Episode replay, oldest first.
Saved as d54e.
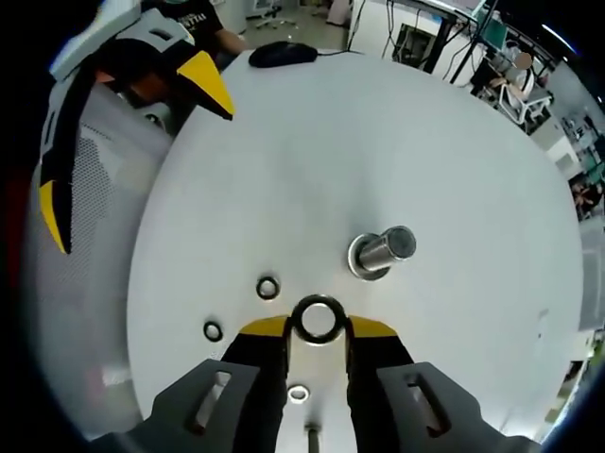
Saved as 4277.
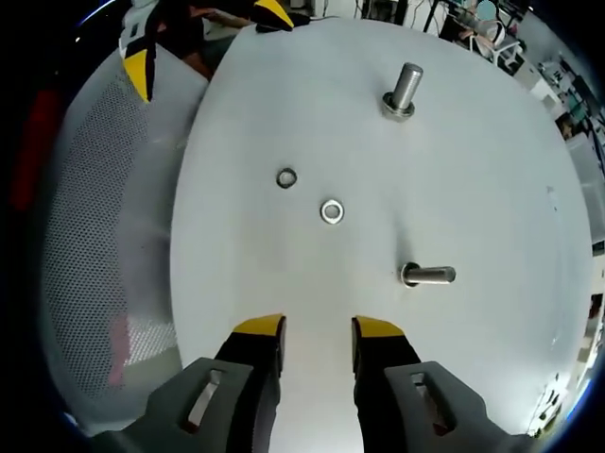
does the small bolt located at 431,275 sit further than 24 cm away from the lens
no
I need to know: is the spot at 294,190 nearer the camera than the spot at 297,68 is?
yes
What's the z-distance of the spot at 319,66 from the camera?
about 19.7 cm
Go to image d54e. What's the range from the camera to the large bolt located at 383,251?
about 9.9 cm
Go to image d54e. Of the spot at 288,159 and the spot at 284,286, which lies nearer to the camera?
the spot at 284,286
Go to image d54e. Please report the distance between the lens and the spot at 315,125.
about 19.3 cm
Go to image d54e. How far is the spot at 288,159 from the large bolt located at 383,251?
about 12.6 cm
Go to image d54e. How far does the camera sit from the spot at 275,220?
about 16.3 cm
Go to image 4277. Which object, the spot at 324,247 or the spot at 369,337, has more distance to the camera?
the spot at 324,247
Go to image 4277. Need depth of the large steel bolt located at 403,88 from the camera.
about 13.3 cm
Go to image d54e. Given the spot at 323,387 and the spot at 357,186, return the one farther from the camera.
the spot at 357,186
